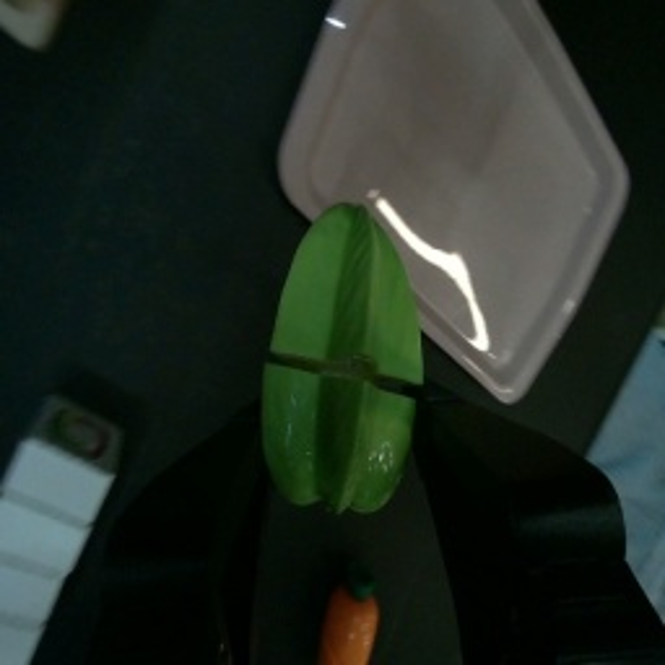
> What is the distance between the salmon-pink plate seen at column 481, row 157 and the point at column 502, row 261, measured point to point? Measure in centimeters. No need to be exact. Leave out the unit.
5
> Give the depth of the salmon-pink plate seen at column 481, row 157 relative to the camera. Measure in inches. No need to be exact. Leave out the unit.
9
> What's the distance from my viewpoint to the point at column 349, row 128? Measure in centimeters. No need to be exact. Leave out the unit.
20
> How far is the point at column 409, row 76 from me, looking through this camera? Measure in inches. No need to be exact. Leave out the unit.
8
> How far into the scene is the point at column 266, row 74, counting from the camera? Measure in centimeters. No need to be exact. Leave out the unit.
18
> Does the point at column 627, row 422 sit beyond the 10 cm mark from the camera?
yes
